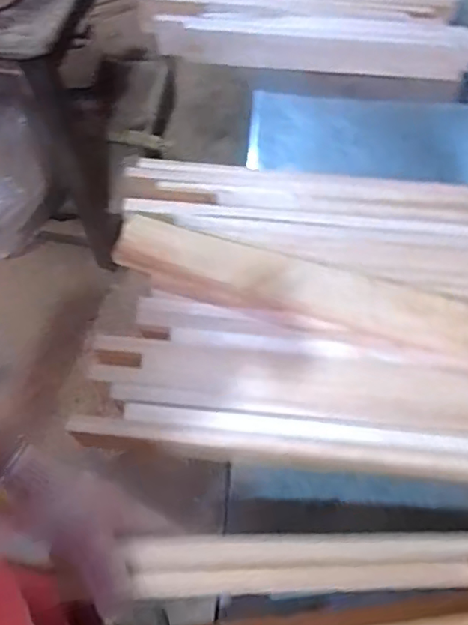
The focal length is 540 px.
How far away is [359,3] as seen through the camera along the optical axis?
3.259ft

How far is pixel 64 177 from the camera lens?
1.466 meters

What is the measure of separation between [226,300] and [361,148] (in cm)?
45.6

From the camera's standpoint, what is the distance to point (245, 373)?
0.615 meters

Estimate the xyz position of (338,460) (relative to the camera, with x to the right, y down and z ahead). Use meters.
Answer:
(0.112, 0.159, 0.577)

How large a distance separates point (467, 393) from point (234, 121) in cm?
164.7

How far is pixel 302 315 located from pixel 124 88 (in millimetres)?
1373

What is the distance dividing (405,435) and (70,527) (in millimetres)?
345

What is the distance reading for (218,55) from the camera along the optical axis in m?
0.997

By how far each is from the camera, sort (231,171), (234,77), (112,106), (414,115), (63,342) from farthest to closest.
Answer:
(234,77) → (112,106) → (63,342) → (414,115) → (231,171)

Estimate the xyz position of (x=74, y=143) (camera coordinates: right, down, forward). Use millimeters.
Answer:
(-387, -411, 1338)

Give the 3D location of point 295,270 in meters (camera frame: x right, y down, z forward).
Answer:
(0.075, -0.051, 0.660)

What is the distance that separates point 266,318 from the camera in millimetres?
641

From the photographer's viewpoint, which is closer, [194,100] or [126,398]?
[126,398]

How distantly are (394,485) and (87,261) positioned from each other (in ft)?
4.272

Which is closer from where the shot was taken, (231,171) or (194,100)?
(231,171)

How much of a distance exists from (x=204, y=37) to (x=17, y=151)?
0.512 metres

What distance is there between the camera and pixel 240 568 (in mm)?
467

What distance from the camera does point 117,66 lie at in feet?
5.692

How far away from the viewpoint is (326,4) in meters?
0.989

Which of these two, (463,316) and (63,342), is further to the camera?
(63,342)

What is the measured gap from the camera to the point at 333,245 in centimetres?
70.1

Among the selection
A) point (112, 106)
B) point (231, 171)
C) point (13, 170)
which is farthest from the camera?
point (112, 106)
